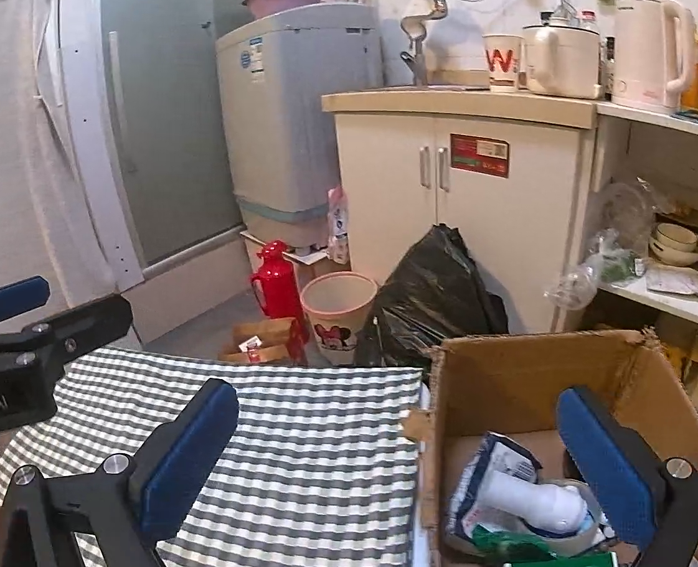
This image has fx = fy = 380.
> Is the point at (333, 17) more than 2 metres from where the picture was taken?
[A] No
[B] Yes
A
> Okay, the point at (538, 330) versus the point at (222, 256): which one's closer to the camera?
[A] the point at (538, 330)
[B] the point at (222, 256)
A
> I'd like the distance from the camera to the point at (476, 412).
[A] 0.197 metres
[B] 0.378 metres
B
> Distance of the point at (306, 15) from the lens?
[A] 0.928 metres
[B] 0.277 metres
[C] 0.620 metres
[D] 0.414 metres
A
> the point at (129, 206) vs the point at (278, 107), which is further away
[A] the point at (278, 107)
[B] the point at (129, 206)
B
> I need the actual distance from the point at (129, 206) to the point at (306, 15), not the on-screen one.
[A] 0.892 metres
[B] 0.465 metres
A
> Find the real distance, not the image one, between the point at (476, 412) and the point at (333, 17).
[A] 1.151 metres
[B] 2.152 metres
A
